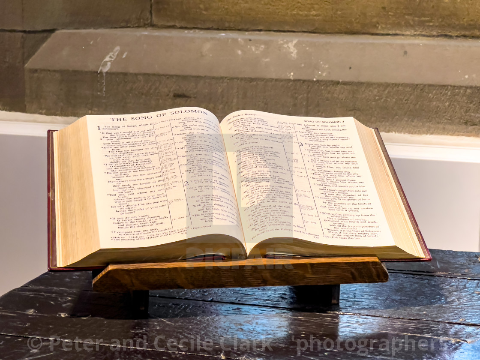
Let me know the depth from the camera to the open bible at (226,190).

85.5 centimeters

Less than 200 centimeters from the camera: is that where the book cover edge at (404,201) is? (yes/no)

yes

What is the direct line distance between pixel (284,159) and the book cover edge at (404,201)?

16.4 centimeters

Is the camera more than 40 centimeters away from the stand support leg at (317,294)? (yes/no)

yes

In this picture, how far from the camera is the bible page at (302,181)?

88.4 centimeters

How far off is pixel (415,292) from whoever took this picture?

92.1 centimeters

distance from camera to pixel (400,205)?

89.6 centimeters

